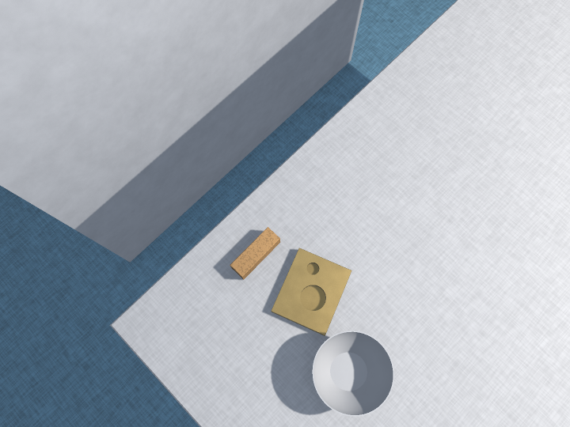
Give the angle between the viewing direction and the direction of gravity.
16 degrees.
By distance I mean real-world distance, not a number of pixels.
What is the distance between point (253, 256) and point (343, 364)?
17.8 centimeters.
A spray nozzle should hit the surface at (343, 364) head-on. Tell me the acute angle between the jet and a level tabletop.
90 degrees.
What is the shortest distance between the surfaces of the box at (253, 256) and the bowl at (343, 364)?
13.4 centimeters.
